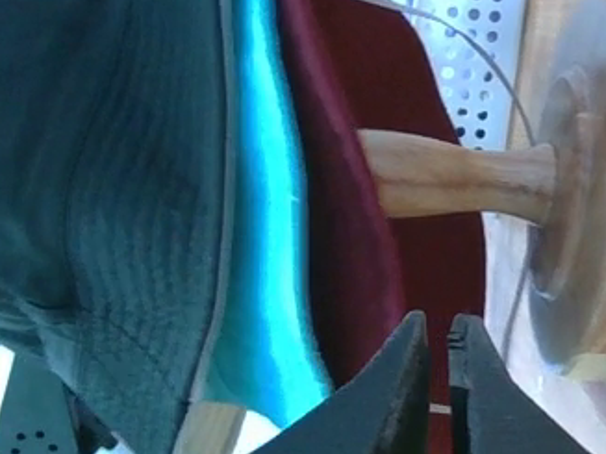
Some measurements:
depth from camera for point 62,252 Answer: About 24.6 centimetres.
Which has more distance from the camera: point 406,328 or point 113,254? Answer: Point 113,254.
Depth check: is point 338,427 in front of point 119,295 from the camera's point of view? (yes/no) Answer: Yes.
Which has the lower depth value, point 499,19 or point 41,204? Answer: Point 41,204.
